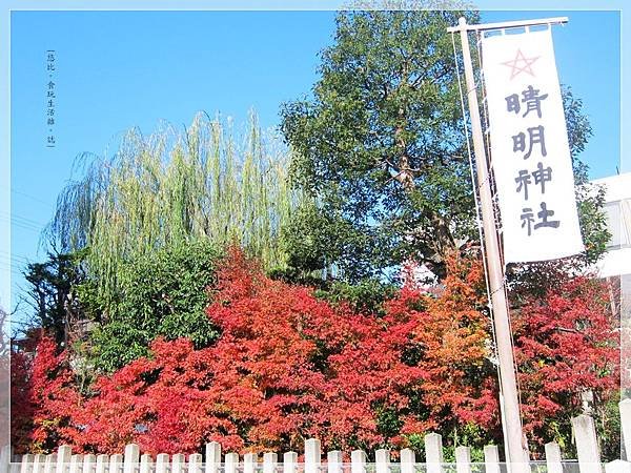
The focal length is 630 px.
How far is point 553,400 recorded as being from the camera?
714 cm

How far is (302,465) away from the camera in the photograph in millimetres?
5969

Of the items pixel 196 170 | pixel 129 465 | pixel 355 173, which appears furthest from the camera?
pixel 196 170

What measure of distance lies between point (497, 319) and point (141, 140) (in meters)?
7.48

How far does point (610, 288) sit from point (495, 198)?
2.70 metres

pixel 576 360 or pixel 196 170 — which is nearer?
pixel 576 360

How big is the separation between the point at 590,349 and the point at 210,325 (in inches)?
184

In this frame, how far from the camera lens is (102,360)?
8.91m

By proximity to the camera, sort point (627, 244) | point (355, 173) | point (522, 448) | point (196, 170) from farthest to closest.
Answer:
point (627, 244) → point (196, 170) → point (355, 173) → point (522, 448)

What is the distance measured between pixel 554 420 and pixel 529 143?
11.7ft

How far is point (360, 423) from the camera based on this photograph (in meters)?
7.12

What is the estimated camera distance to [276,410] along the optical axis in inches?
283

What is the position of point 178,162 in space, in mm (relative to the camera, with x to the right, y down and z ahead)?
(-2327, -1257, 10742)

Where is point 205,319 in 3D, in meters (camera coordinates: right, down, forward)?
(-1.47, 1.10, 8.47)

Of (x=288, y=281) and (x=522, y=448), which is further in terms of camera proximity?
(x=288, y=281)

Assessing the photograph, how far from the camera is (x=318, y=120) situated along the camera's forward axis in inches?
327

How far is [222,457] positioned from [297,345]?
157 cm

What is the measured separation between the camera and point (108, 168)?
10.9m

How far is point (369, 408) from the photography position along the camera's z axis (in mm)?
7277

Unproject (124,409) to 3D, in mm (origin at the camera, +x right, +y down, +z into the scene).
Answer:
(-2338, 2119, 7762)

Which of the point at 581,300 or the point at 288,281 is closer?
the point at 581,300

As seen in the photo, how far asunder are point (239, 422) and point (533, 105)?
15.5ft

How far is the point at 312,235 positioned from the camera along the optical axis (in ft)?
27.7
